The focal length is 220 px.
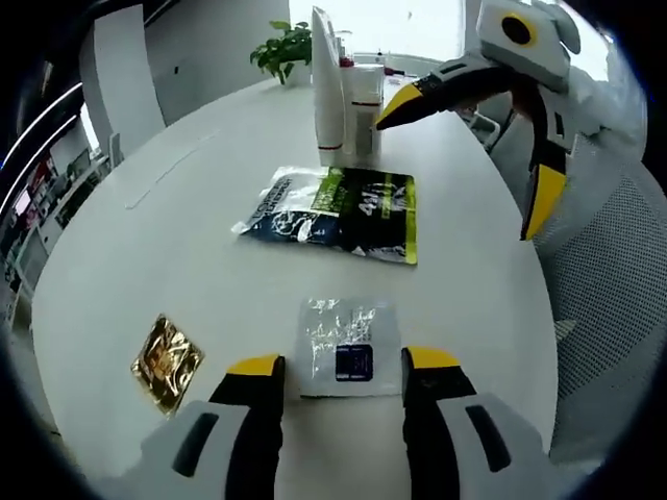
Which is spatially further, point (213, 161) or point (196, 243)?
point (213, 161)

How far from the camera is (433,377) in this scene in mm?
70

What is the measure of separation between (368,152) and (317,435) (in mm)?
255

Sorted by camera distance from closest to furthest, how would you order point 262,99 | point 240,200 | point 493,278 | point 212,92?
1. point 493,278
2. point 240,200
3. point 262,99
4. point 212,92

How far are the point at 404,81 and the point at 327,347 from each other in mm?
1180

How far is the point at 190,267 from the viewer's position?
17.0 centimetres

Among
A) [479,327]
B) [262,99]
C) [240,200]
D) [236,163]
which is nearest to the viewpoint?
[479,327]

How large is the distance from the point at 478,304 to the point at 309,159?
0.25 m

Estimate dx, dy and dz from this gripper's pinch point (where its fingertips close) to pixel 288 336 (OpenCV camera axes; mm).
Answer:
(-29, 6, 8)

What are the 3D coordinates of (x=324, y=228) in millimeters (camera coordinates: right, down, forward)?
(-11, -18, 185)

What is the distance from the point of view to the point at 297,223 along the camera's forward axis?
18.9cm

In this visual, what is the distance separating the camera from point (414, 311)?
139 millimetres

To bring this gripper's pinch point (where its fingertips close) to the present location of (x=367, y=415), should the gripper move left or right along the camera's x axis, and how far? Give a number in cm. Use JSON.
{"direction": "right", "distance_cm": 2.0}

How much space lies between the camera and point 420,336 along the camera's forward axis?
5.02 inches

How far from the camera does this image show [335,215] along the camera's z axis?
194 millimetres

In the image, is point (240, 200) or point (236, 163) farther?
point (236, 163)

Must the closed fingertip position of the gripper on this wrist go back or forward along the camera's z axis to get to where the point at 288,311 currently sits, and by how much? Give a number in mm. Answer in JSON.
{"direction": "forward", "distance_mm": 19}

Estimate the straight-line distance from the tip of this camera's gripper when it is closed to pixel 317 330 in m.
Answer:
0.01

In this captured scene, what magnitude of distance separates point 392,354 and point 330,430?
60mm

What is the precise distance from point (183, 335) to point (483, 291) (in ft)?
0.77

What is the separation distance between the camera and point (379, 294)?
0.15m

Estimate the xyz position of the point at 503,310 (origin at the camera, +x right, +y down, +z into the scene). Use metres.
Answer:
(0.129, 0.047, 0.131)

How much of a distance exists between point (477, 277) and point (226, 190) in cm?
28.3

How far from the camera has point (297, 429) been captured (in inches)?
3.72

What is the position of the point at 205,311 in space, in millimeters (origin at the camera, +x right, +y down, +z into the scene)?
(-101, 47, 143)

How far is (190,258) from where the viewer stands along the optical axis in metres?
0.18

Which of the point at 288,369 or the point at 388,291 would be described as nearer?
the point at 288,369
